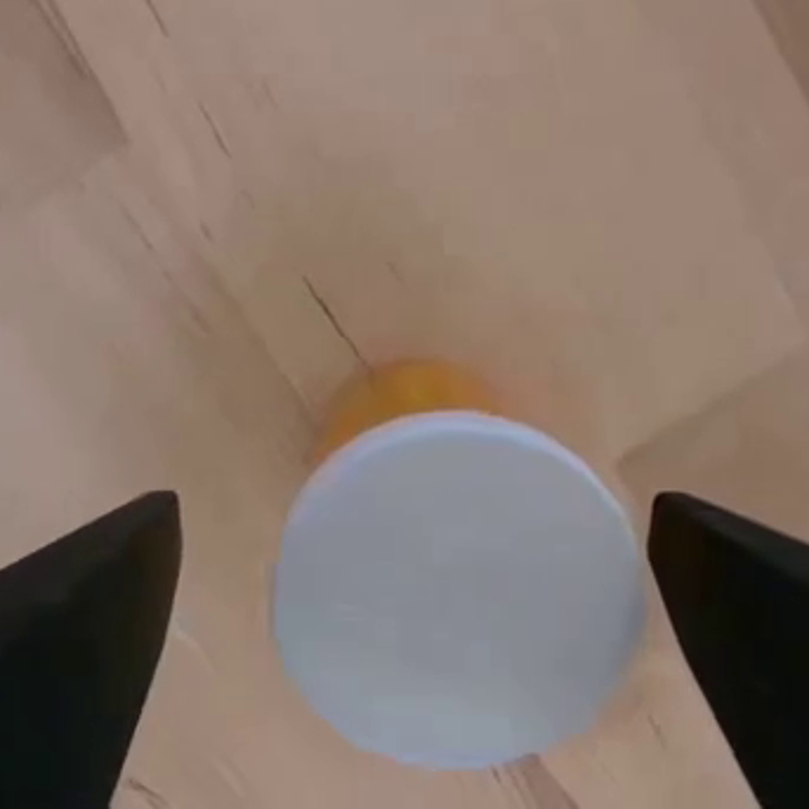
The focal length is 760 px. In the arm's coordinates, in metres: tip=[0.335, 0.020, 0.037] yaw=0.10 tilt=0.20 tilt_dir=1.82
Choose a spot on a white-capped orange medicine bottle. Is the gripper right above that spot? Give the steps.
White-capped orange medicine bottle: pixel (458, 579)
Where the gripper would land: (427, 519)
Offset right in the image ~ 0.002 m
Offset up in the image ~ 0.001 m
Image right, in the arm's axes = (cos(yaw), sin(yaw)) = (cos(0.10), sin(0.10)) = (0.995, 0.100)
Image up, in the arm's axes = (-sin(yaw), cos(yaw)) = (-0.100, 0.995)
Move = offset right * image right + offset up * image up = 0.002 * (0.995, 0.100) + 0.001 * (-0.100, 0.995) = (0.002, 0.001) m
New position = tip + move = (0.335, 0.020) + (0.002, 0.001) = (0.337, 0.021) m
Distance to move = sqrt(0.002**2 + 0.001**2) = 0.002 m
Lined up (within 0.02 m)? 0.002 < 0.02, so yes
